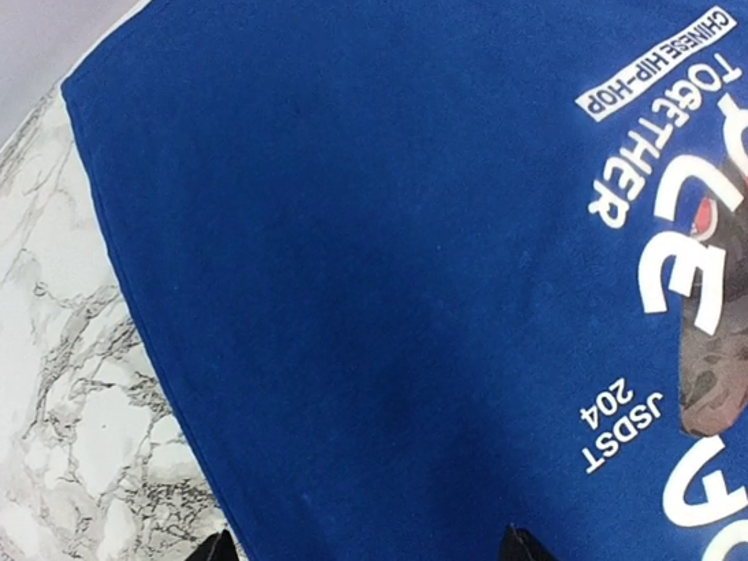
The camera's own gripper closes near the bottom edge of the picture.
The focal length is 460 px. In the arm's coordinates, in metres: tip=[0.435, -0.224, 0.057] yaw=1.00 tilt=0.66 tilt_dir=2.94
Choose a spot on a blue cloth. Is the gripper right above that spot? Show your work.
Blue cloth: at (348, 175)
Where the gripper would land: (406, 513)
Error right in the picture ≈ -0.017 m
Error up in the picture ≈ 0.112 m
Picture right, in the arm's axes = (cos(yaw), sin(yaw)) = (cos(1.00), sin(1.00)) = (0.540, 0.841)
Picture up, in the arm's axes = (-sin(yaw), cos(yaw)) = (-0.841, 0.540)
Move = error right · picture right + error up · picture up = -0.017 · (0.540, 0.841) + 0.112 · (-0.841, 0.540) = (-0.103, 0.046) m
New position = tip + move = (0.435, -0.224) + (-0.103, 0.046) = (0.332, -0.178) m
Distance to move = √((-0.103)² + 0.046²) = 0.113 m
Lined up (within 0.02 m)? 0.113 ≥ 0.02, so no
